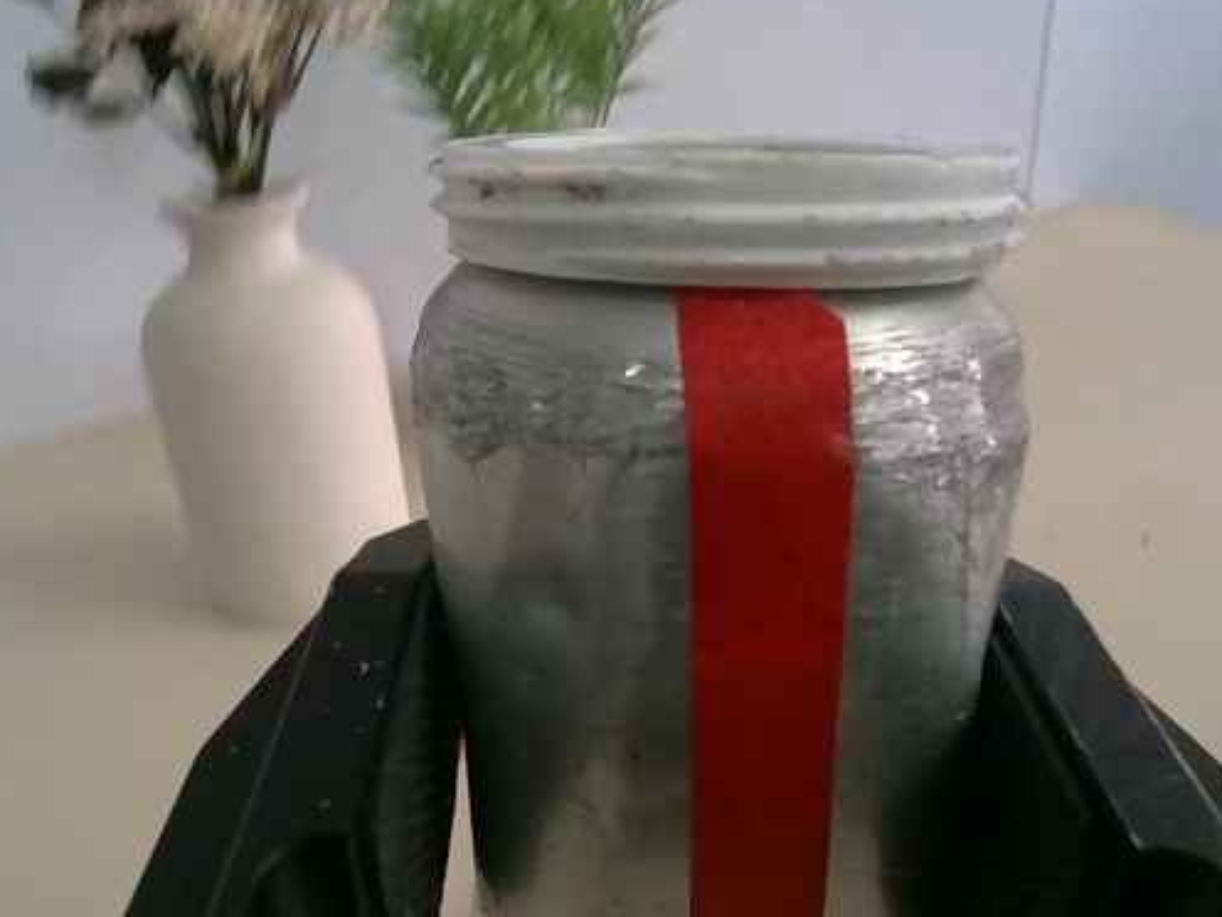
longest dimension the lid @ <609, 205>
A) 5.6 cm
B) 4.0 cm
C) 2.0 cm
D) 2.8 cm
B
